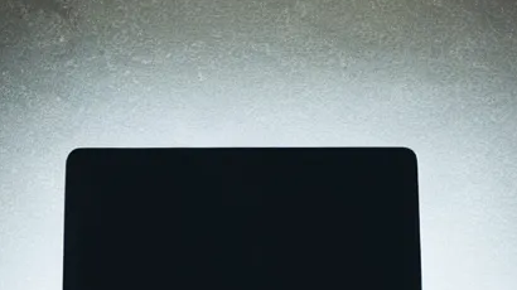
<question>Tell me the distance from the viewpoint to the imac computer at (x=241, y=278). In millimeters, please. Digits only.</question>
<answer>1726</answer>
